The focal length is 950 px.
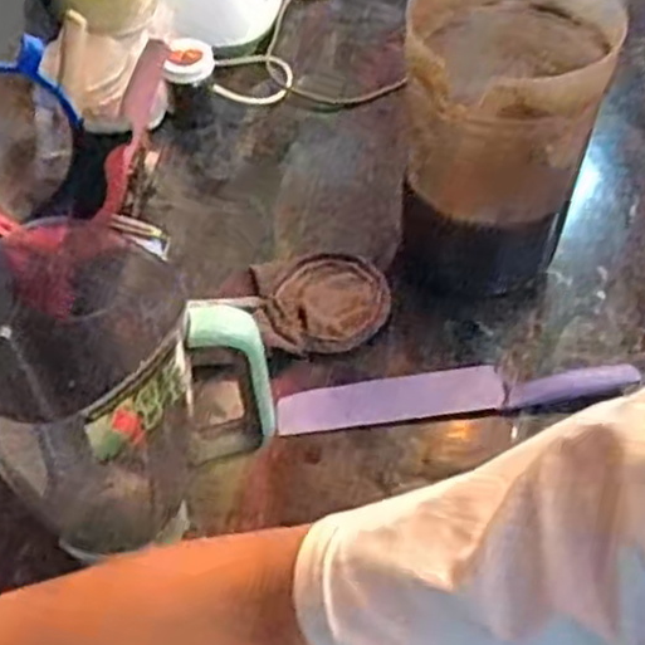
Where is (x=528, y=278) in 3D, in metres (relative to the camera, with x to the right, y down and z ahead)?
(0.187, -0.040, 0.867)

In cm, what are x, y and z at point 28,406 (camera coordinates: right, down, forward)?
(-19.4, 5.6, 62.2)

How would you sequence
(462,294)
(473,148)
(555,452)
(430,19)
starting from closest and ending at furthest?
(555,452) → (473,148) → (430,19) → (462,294)

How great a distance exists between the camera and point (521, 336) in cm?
83.6

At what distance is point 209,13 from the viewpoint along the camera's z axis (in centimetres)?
103.8

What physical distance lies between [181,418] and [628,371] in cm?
37.2

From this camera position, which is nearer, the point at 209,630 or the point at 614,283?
the point at 209,630

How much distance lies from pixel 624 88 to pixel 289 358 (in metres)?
0.51

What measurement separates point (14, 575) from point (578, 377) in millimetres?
466

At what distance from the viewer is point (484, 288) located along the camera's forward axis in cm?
86.3

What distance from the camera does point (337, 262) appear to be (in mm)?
879

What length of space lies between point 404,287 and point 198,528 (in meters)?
0.28

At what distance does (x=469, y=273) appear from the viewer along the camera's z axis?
86.3 cm

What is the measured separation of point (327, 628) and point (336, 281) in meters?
0.51

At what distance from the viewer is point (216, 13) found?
1.05 meters

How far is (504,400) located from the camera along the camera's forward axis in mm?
783

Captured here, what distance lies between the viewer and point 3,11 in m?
0.86

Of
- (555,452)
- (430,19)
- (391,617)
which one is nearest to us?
(555,452)

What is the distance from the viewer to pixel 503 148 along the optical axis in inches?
27.88

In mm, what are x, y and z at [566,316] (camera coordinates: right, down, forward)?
(218, -5, 853)

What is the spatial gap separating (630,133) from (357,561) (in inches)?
33.25

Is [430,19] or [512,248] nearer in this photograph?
[430,19]

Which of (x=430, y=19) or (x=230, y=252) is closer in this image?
(x=430, y=19)
